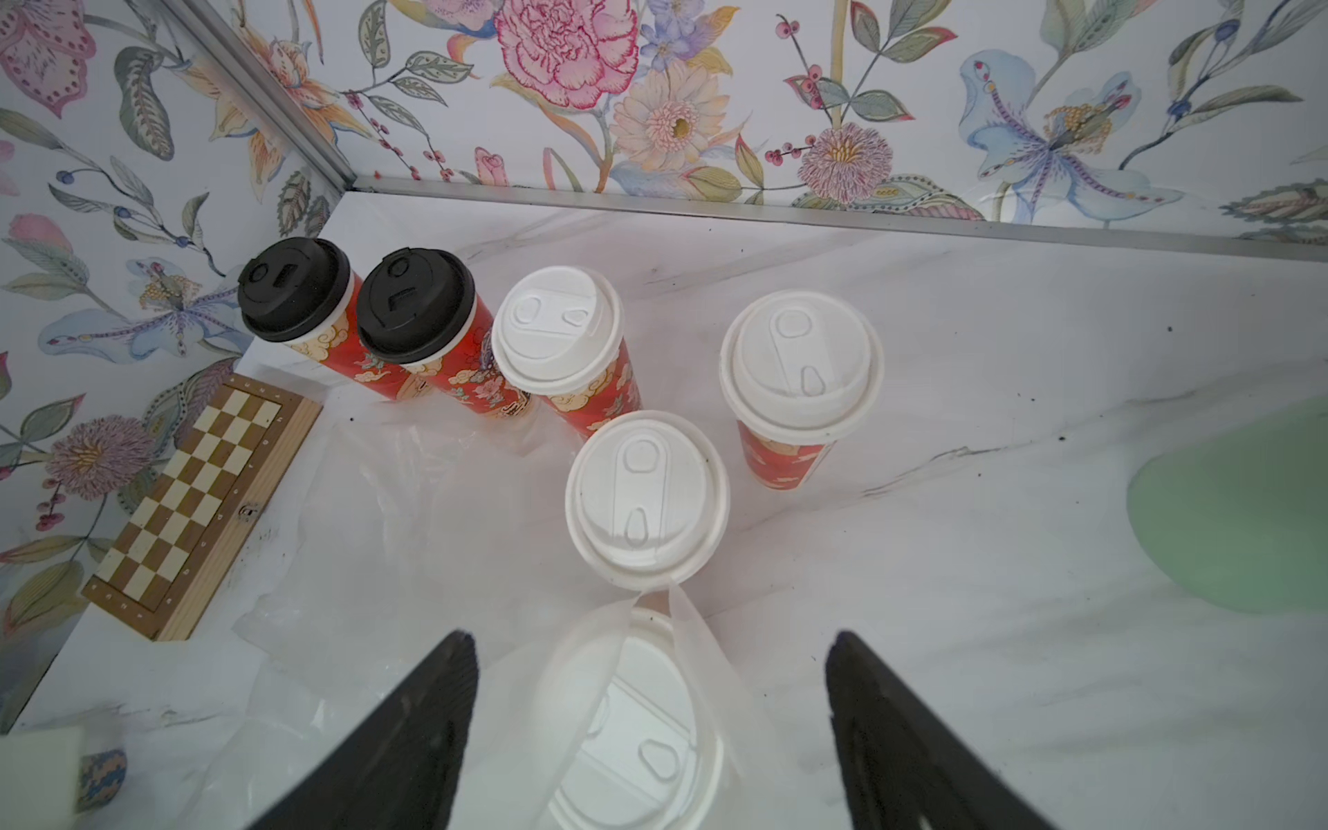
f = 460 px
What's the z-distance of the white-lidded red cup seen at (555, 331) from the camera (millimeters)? That's 289 millimeters.
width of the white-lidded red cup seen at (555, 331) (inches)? Approximately 3.3 inches.
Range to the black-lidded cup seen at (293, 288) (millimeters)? Depth: 349 millimeters.
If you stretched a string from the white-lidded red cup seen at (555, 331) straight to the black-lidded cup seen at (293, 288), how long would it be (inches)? Around 8.7 inches, point to point.
